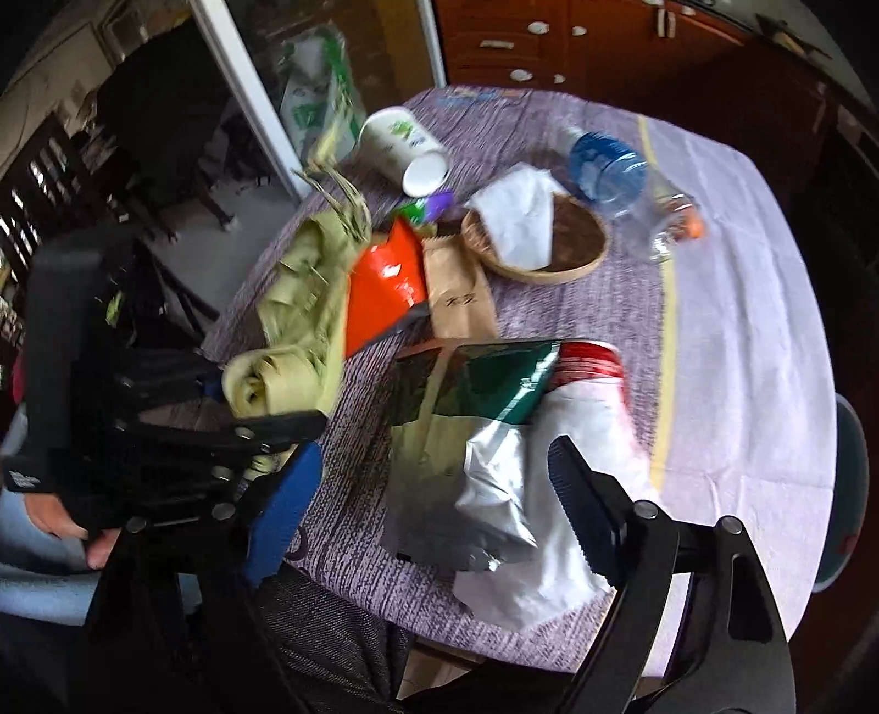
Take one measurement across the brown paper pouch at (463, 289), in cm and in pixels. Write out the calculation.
True span ≈ 4.0 cm
Edges: (428, 294), (489, 286)
Span in pixels = √((489 - 428)² + (294 - 286)²) = 62 px
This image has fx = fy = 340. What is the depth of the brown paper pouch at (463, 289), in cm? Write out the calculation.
Distance = focal length × true span / span in pixels = 340 × 4.0 / 62 = 21.9 cm
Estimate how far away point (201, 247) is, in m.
1.216
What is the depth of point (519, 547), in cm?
11.6
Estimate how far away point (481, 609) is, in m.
0.127
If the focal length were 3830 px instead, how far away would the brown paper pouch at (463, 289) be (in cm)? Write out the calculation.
Distance = focal length × true span / span in pixels = 3830 × 4.0 / 62 = 247.1 cm
